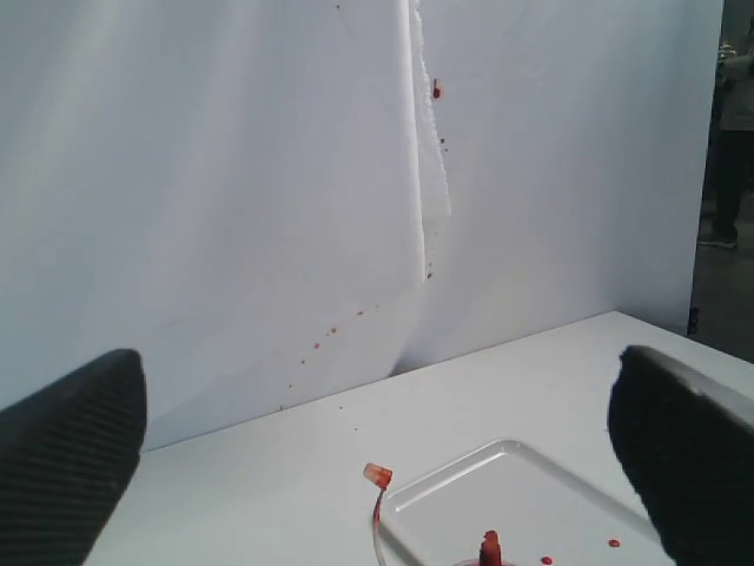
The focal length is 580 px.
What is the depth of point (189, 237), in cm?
56.2
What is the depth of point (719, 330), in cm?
105.6
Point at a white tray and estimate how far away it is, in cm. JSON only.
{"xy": [503, 488], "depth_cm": 56.3}
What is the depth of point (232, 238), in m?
0.583
